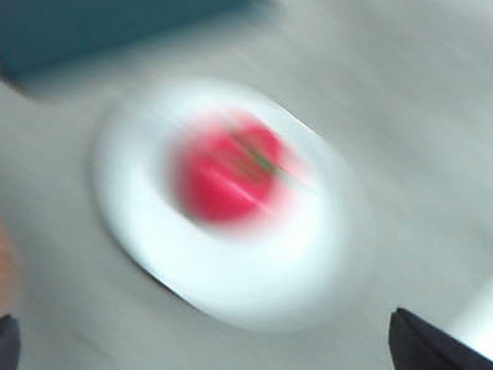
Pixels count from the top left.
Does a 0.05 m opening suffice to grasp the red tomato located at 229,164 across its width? No.
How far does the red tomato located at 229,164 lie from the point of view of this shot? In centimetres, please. 37.4 cm.
